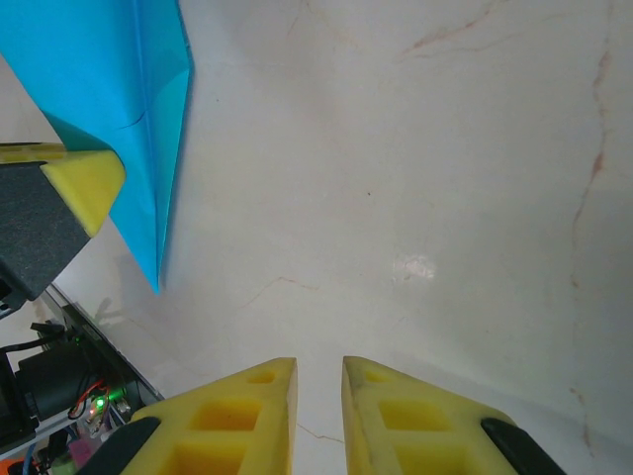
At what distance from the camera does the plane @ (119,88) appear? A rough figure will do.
About 0.16 m
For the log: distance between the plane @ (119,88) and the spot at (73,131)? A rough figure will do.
About 0.03 m
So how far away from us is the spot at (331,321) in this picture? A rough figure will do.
About 0.13 m
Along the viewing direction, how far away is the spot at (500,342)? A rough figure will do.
About 0.09 m
